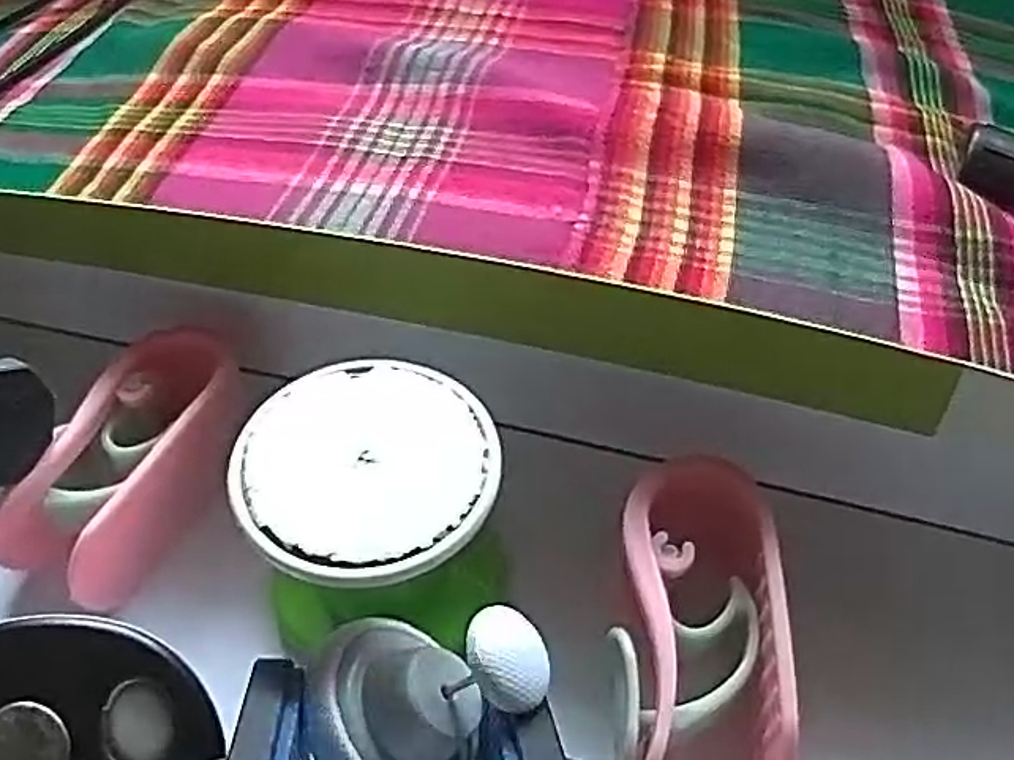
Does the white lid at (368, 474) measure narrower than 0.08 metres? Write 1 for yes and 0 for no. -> 1
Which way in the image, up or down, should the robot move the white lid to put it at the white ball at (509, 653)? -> Down.
